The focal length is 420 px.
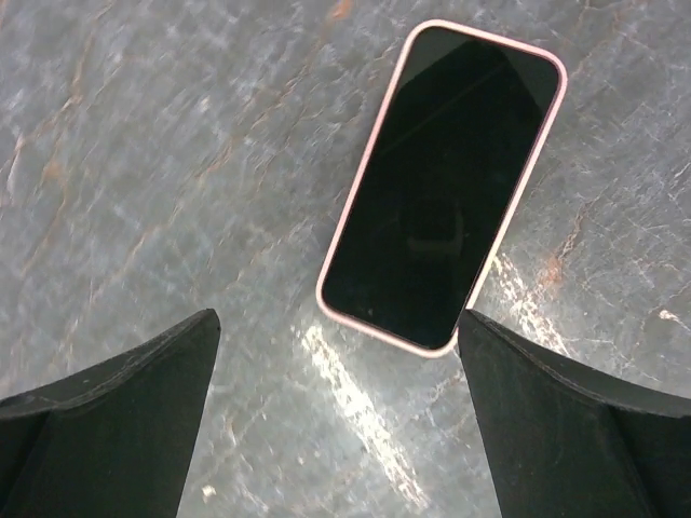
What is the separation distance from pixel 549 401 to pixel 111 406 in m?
0.086

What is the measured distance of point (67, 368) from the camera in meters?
0.263

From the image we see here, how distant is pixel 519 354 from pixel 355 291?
0.119 m

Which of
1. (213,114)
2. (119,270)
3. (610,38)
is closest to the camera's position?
(610,38)

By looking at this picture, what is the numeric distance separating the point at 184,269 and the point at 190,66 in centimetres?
11.2

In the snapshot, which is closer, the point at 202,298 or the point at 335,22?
the point at 335,22

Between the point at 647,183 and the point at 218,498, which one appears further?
the point at 218,498

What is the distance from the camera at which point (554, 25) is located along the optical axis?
195 millimetres

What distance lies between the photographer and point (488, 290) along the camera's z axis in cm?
21.3

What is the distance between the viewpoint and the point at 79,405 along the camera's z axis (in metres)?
0.071

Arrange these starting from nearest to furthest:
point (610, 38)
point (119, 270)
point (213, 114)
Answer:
point (610, 38) < point (213, 114) < point (119, 270)

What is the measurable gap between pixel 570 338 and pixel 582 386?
0.145 metres

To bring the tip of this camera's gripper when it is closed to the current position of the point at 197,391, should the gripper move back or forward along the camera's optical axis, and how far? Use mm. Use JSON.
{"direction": "back", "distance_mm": 23}

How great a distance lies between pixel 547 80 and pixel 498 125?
2.8 centimetres

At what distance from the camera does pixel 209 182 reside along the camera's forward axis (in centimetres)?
23.4

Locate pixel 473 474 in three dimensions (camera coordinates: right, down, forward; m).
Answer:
(0.069, 0.114, 0.223)

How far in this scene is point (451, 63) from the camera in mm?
193

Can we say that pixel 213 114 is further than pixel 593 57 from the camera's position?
Yes

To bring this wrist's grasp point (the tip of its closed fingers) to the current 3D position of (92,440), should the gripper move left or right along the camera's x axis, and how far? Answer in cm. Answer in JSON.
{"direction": "left", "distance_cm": 4.3}

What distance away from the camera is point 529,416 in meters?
0.094

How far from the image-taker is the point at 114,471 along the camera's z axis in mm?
81

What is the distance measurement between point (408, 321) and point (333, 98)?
120 millimetres

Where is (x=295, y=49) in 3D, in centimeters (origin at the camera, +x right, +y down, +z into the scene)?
(-2.5, -11.0, 21.8)

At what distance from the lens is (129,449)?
0.283 feet

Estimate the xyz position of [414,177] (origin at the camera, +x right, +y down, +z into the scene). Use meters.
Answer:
(0.034, -0.039, 0.202)

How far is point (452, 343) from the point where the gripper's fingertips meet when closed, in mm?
81

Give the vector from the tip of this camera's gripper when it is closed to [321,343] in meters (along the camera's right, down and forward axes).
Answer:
(-0.010, 0.025, 0.082)
